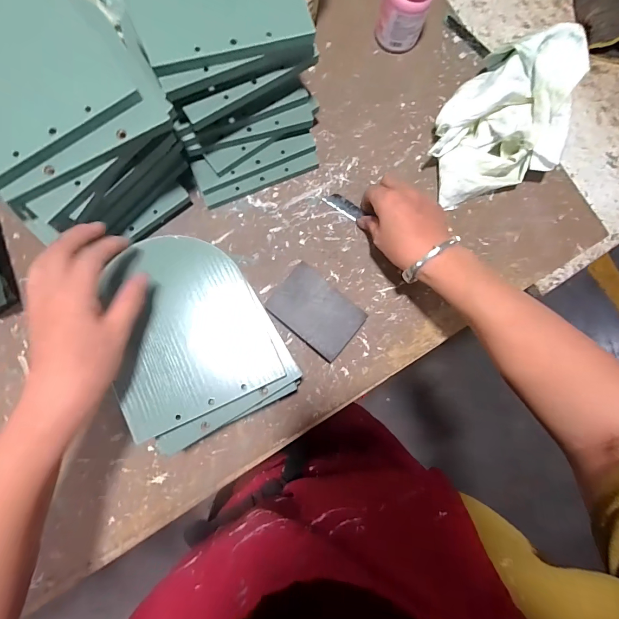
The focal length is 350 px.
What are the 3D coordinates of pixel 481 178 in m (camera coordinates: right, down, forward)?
(0.217, -0.166, 0.435)

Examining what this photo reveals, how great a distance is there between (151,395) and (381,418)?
1.19 m

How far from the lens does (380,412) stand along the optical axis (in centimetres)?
136.5

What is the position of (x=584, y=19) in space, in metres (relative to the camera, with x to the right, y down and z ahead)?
(0.405, -0.428, 0.510)

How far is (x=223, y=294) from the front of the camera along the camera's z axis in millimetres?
342

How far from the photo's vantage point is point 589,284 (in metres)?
1.44

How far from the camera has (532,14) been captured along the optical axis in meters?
0.51

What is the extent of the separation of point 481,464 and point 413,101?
110.6 cm

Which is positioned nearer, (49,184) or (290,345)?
(49,184)

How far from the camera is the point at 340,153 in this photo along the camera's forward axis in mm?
446

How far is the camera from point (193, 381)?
0.32m

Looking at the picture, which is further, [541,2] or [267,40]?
[541,2]

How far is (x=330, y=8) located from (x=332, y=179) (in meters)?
0.25

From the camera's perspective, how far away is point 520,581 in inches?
7.14

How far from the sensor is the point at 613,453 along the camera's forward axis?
0.24 m

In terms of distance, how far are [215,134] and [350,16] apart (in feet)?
0.91

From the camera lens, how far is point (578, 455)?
0.883 ft

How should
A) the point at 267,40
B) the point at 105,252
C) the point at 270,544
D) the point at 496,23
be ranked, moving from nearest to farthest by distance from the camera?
1. the point at 270,544
2. the point at 105,252
3. the point at 267,40
4. the point at 496,23

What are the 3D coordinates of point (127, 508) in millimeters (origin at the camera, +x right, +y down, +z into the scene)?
(-199, 218, 379)

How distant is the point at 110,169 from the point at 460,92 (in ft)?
1.32

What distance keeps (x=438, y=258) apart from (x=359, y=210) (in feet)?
0.47

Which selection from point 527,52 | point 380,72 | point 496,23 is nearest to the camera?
point 527,52

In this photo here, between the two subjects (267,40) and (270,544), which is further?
(267,40)
